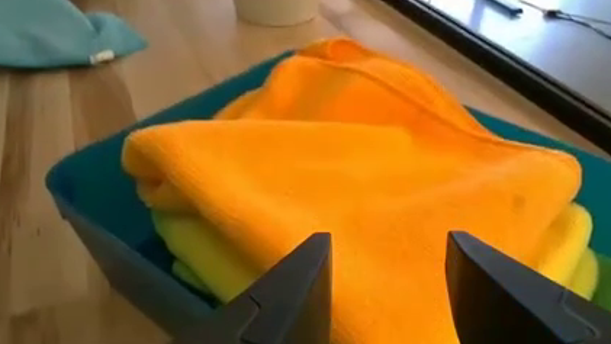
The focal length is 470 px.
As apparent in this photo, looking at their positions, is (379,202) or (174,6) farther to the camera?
(174,6)

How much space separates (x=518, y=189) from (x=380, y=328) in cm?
9.3

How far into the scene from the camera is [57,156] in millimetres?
338

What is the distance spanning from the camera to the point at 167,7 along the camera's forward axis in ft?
1.84

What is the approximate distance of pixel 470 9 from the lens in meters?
3.24

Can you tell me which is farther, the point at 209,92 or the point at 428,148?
the point at 209,92

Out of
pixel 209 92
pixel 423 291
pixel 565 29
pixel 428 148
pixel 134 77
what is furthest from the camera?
pixel 565 29

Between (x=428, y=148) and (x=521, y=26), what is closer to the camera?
(x=428, y=148)

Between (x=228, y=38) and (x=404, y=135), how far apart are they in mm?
312

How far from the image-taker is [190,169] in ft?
0.68

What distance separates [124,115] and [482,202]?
11.44 inches

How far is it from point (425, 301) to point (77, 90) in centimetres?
35.5

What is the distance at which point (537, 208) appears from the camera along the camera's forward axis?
0.20 meters

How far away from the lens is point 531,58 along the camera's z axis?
8.623ft

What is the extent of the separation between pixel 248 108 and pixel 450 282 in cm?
18.0

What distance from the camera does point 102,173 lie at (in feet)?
0.79

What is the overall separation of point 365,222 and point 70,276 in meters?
0.17

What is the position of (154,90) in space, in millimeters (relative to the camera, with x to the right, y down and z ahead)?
(-127, -69, 411)

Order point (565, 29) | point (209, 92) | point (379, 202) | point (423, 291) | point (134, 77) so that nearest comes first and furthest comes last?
1. point (423, 291)
2. point (379, 202)
3. point (209, 92)
4. point (134, 77)
5. point (565, 29)

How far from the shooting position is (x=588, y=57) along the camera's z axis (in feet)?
8.73

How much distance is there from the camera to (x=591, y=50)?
275.4 cm

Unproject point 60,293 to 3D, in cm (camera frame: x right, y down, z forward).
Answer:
(-12.4, 6.2, 24.9)

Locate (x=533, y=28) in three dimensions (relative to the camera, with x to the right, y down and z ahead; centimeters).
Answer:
(152.1, -96.0, 300.5)
